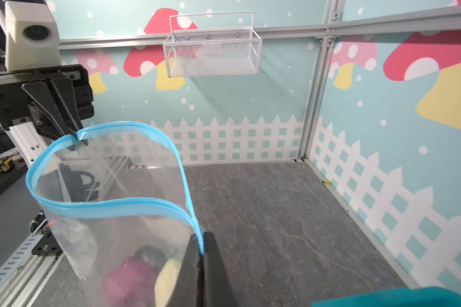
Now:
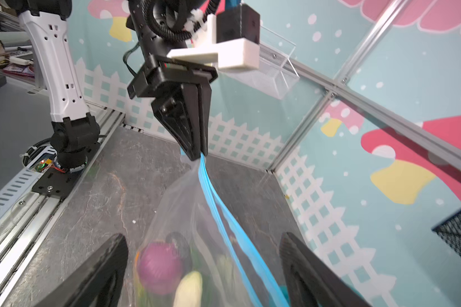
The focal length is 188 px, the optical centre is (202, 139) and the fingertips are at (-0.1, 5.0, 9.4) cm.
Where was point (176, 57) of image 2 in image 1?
[12, 69]
